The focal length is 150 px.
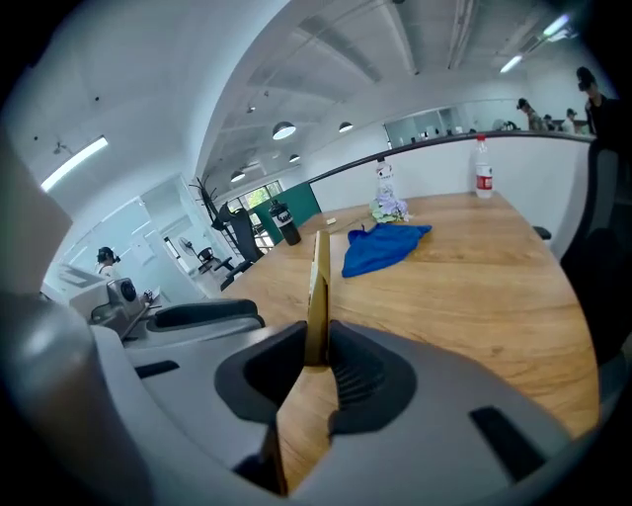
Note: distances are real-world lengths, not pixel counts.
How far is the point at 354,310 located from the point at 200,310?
244mm

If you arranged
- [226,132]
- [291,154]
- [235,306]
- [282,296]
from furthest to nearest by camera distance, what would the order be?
[291,154] → [226,132] → [282,296] → [235,306]

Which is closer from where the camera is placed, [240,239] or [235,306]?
[235,306]

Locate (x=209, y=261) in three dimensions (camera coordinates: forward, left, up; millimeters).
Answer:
(4096, 3367, -382)

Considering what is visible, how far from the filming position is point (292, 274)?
46.7 cm

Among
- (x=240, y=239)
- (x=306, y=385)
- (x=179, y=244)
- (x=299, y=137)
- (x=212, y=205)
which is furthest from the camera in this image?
(x=299, y=137)

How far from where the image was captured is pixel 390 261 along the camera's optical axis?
32.6cm

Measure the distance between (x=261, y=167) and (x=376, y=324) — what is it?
6477 millimetres

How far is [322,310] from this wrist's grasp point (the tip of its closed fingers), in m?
0.01

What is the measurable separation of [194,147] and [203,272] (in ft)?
12.11

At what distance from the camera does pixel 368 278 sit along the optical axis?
323 millimetres

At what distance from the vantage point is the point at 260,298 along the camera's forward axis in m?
0.42

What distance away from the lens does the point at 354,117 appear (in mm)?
4106

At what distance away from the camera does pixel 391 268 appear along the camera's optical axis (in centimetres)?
31.7

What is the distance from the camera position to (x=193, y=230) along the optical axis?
384.2 cm

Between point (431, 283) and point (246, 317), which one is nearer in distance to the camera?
point (246, 317)

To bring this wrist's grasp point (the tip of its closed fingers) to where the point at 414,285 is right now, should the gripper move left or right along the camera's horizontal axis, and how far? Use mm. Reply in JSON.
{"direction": "right", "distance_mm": 194}

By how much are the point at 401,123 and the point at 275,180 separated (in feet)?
16.54

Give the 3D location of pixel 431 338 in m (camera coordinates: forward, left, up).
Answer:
(0.165, -0.163, -0.128)

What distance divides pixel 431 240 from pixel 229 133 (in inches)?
198.25

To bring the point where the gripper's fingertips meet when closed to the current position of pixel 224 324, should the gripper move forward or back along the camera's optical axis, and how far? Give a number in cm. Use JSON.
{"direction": "back", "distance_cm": 2.2}

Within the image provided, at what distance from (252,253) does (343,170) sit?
1106 millimetres

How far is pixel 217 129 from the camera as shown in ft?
4.46

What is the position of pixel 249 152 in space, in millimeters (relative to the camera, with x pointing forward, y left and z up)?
(4807, 2572, 3661)

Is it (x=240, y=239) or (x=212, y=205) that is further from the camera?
(x=212, y=205)

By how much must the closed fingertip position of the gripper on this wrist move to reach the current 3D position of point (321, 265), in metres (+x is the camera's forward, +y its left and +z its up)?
(0.020, -0.011, 0.039)

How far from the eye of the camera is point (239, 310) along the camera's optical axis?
0.13 m
